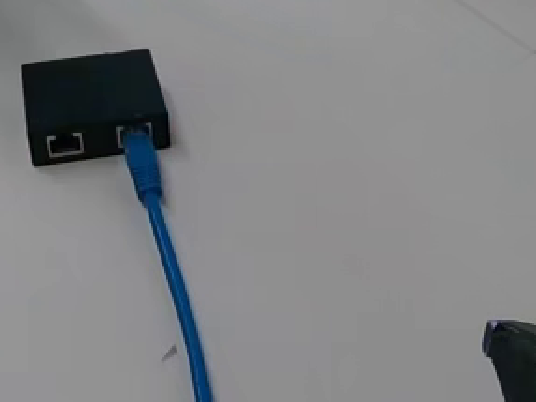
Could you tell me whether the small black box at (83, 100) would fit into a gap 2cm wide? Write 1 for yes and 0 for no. 0
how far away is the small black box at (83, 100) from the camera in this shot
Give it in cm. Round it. Approximately 29cm.
